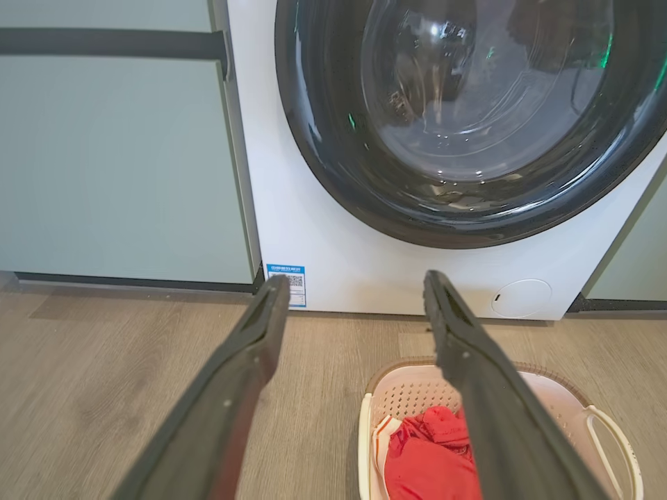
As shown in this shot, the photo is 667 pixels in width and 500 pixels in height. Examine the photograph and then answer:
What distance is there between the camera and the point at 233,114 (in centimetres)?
44.5

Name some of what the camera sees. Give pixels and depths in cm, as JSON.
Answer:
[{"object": "basket", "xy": [402, 392], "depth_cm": 46.7}]

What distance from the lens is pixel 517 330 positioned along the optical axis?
2.230 ft

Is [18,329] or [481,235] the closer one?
[481,235]

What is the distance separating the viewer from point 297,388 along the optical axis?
0.587 meters

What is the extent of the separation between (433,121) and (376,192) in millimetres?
122

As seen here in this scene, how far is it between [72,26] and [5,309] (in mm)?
626

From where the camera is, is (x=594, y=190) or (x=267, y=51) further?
(x=594, y=190)

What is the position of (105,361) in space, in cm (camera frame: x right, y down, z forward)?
(-40.1, 19.7, 63.5)

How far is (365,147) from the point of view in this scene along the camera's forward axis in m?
0.450

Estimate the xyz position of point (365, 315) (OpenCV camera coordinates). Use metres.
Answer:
(0.067, 0.135, 0.704)

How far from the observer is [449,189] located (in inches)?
18.56

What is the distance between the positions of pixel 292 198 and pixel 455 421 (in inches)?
15.59

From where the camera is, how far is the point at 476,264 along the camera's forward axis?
57.4 centimetres

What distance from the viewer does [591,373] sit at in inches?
23.71

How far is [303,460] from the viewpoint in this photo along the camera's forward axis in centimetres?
50.0

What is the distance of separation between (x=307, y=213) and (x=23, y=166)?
1.381 feet
